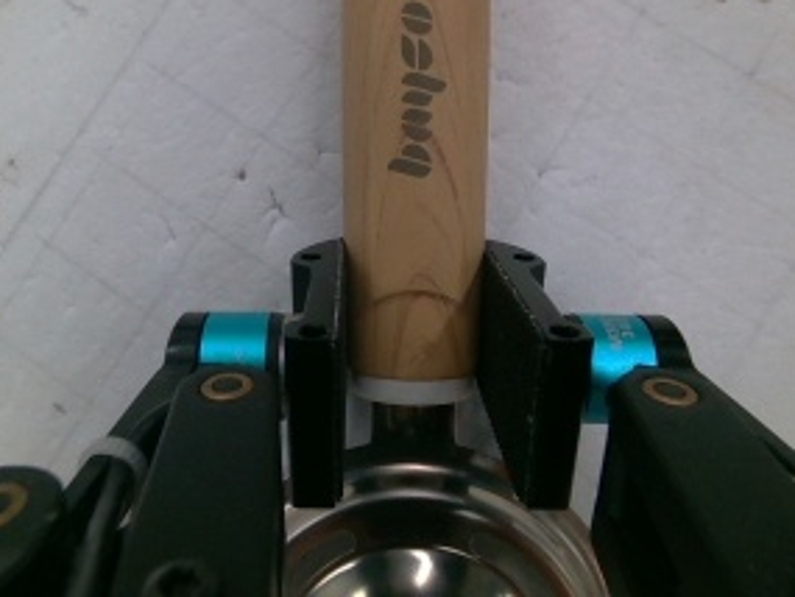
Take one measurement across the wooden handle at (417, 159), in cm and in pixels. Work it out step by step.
Actual size ≈ 2.0 cm
Edges: (344, 159), (483, 159)
Size in the image = 483 - 344 = 139 px
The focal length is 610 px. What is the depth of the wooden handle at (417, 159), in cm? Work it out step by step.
Distance = focal length × actual size / size in the image = 610 × 2.0 / 139 = 8.8 cm
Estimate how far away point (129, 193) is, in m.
0.117
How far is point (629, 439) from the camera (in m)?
0.064
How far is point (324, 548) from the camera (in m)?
0.086
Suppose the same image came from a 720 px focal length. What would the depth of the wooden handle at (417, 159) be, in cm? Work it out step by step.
Distance = focal length × actual size / size in the image = 720 × 2.0 / 139 = 10.4 cm
